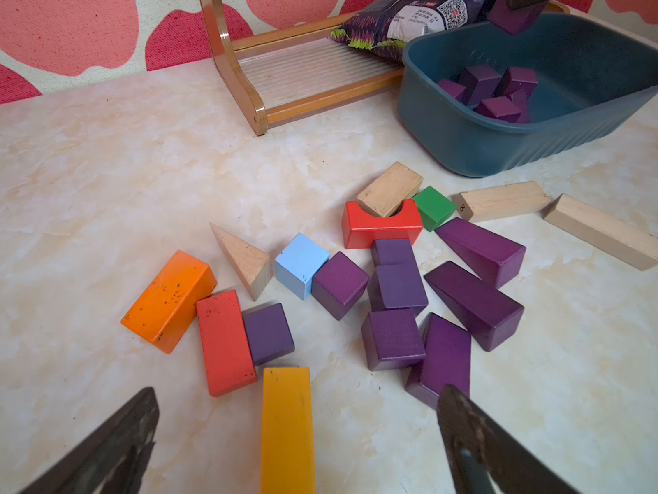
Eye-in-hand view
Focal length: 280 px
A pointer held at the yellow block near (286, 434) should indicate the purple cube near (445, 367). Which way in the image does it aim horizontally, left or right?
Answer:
right
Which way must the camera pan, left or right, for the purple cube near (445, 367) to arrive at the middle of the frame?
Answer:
right
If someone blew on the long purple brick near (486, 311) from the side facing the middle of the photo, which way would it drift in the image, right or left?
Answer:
right
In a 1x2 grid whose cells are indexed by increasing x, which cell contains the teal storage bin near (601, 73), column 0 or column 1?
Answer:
column 1
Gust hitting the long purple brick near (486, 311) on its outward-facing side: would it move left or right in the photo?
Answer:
left
